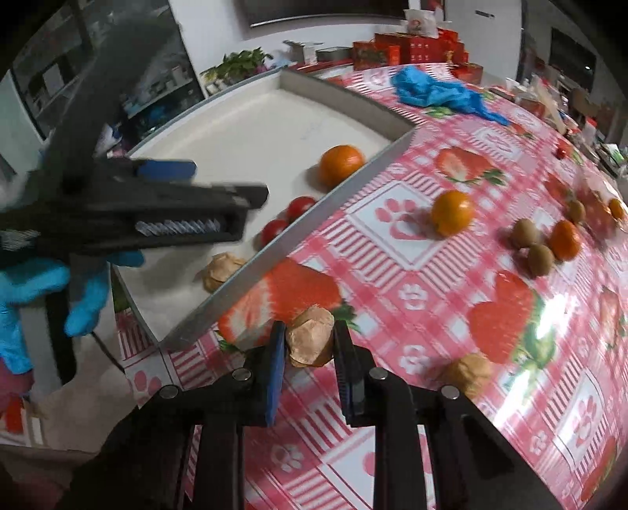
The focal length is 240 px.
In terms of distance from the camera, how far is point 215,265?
0.488 ft

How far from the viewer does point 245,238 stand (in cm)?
18.3

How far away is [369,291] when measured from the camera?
15.3cm

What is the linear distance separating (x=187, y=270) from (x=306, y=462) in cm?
15.9

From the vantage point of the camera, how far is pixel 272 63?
1269mm

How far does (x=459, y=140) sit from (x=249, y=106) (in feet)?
0.898

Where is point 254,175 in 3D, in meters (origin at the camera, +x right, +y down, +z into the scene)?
(-0.049, -0.084, 0.205)

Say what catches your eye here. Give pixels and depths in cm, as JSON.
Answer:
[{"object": "pink strawberry tablecloth", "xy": [431, 313], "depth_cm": 13.8}, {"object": "blue plastic bag", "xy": [431, 92], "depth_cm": 26.5}, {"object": "husked fruit", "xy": [466, 372], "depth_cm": 9.7}, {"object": "tray", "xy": [243, 129], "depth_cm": 23.4}]

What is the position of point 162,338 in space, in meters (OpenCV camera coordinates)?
(-0.107, 0.052, 0.149)

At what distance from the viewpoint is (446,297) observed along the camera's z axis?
14.1cm

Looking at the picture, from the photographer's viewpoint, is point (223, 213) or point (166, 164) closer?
point (223, 213)

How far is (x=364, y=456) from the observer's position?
0.101 meters

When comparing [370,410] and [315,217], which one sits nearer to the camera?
[370,410]

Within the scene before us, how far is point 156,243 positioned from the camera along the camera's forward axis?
0.079 meters

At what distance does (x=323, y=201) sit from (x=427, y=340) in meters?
0.112

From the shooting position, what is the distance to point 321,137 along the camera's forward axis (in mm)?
223

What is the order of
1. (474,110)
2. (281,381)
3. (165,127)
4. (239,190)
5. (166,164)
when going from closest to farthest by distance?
1. (281,381)
2. (239,190)
3. (166,164)
4. (165,127)
5. (474,110)

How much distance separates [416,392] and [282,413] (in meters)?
0.084
